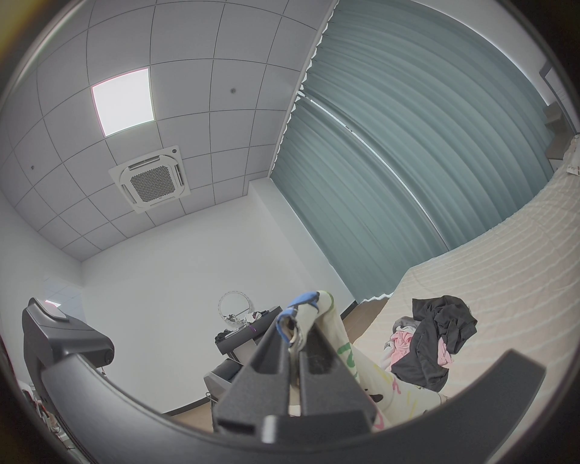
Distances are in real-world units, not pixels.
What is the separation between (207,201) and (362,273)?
2911 millimetres

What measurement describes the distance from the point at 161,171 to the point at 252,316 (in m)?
2.303

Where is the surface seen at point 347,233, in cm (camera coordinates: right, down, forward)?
(80.4, 2.0, 212.5)

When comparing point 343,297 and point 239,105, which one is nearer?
point 239,105

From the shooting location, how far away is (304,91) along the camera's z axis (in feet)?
5.467

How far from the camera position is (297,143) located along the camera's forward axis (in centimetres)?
218.1

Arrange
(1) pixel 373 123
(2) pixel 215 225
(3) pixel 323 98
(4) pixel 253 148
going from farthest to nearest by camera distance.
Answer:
(2) pixel 215 225 > (4) pixel 253 148 > (3) pixel 323 98 > (1) pixel 373 123

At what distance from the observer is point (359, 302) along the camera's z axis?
2.391 meters

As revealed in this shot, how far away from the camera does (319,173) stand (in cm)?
210.0

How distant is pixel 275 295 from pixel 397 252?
1.898 metres

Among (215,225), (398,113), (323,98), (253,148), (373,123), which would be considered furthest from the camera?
(215,225)

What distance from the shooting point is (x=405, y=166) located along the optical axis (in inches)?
47.02

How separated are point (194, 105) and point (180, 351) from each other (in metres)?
3.172

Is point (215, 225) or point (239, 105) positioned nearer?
point (239, 105)

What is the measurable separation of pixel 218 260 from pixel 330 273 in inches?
74.28

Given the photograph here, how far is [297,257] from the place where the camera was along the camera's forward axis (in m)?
2.523

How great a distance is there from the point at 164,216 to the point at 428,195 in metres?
3.641

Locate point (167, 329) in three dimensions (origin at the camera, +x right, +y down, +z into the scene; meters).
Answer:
(-1.821, 1.428, 1.702)

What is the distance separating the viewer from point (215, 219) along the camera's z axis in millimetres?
2751

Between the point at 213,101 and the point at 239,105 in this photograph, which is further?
the point at 239,105

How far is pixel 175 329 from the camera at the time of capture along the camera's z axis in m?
1.749

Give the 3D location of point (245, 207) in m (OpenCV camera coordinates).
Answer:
(-0.901, -0.507, 3.067)

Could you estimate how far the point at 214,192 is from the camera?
8.553 feet
